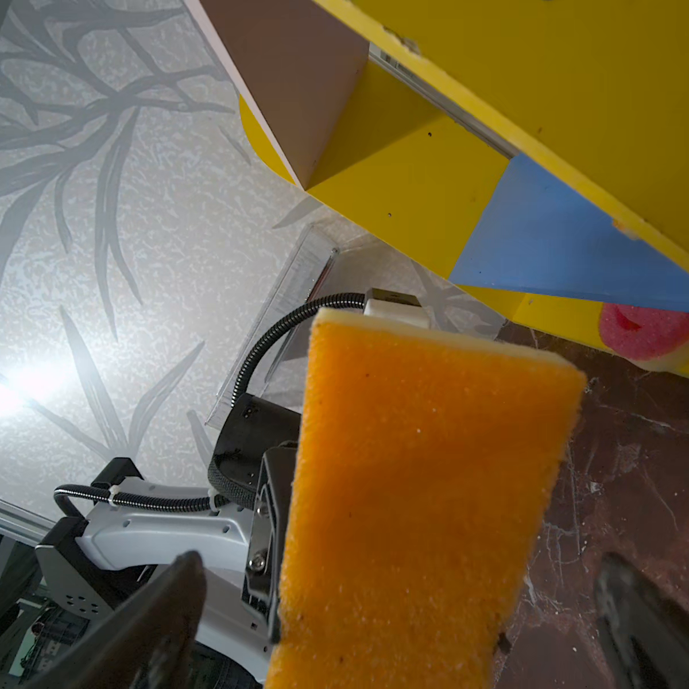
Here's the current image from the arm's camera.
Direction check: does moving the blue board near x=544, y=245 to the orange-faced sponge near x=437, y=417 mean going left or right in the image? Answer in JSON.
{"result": "left"}

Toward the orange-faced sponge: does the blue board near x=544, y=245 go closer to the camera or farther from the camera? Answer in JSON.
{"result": "closer"}

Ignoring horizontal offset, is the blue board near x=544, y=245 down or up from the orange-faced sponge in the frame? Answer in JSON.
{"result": "up"}

